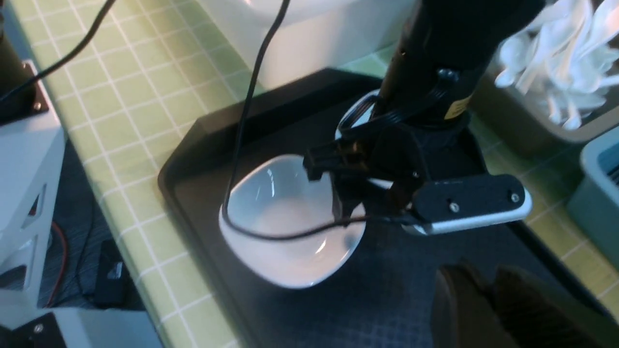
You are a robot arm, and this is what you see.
Range to the surface at [476, 283] (mm)? -> 106 mm.
Depth reading at the surface at [469, 233] (mm)? -> 438 mm.
Estimate the distance from the camera to the surface at [566, 175]. Measure in mm. -> 489 mm.
Depth to the surface at [614, 71], please. Measure in mm. -> 511 mm.
Relative to the camera, is the surface at [573, 133] nearer than the surface at [167, 79]? (yes/no) -> Yes.
How far is it from the surface at [167, 79] over to the surface at [573, 133] (mm)? -> 421 mm.
how far apart the surface at [469, 233] and the surface at [566, 175]
Measure in mm. -> 147 mm.
